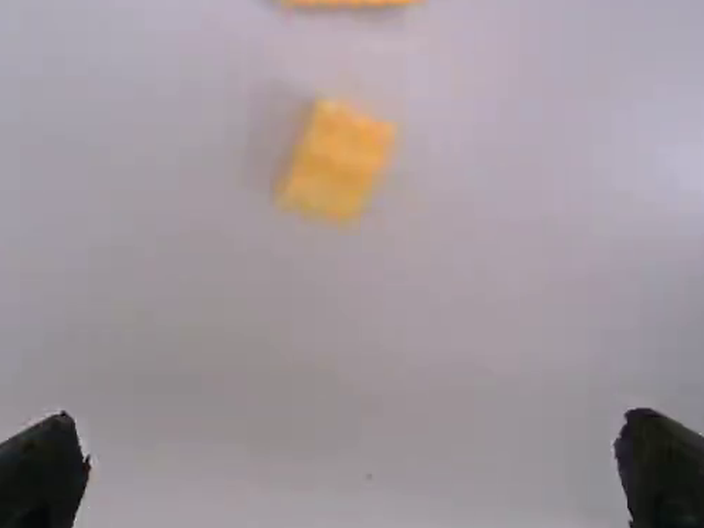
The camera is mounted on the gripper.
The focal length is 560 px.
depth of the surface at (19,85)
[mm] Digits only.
201
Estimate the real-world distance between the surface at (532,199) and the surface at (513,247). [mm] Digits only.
24
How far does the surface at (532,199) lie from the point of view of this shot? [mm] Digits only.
246
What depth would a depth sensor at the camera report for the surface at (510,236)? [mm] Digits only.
251
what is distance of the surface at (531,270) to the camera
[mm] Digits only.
259
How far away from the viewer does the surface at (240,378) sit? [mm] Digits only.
261
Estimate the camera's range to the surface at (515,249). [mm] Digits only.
254
